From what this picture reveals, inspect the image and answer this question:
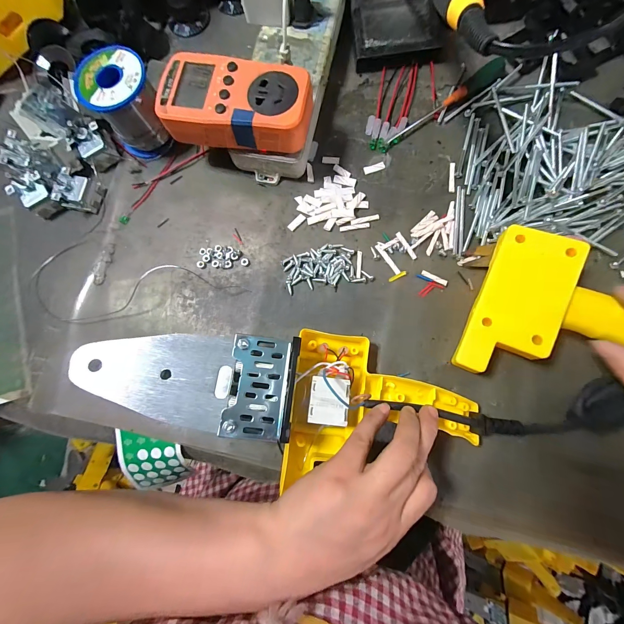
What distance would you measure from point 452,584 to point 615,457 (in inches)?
8.65

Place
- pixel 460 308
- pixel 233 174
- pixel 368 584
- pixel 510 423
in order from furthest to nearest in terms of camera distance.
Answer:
1. pixel 233 174
2. pixel 460 308
3. pixel 510 423
4. pixel 368 584

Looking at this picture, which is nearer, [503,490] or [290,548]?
[290,548]

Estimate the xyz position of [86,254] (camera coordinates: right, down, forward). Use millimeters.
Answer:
(-225, -58, 292)

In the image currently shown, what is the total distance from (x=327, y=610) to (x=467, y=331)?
0.705 feet

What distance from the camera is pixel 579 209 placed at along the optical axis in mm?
268

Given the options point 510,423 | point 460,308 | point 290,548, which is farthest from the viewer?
point 460,308

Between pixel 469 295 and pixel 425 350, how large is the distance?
6.6 centimetres

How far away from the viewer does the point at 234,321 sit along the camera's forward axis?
0.28 meters

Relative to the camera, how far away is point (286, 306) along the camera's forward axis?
27.7 centimetres

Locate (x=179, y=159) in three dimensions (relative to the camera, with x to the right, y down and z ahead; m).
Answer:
(-0.141, -0.162, 0.311)

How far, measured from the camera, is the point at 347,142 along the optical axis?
0.30m

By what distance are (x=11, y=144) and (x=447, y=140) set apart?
0.44 m

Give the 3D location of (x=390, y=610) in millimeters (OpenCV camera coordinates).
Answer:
(53, 202, 197)

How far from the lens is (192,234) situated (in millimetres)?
296

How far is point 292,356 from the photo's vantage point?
0.720ft

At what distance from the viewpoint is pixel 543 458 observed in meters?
0.24

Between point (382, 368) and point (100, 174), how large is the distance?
0.35m

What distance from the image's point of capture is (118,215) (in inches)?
11.86

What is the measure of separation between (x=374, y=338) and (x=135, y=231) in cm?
26.6

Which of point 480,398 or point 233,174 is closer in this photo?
point 480,398

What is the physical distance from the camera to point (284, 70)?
0.795 feet

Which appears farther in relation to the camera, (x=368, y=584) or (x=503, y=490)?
(x=503, y=490)
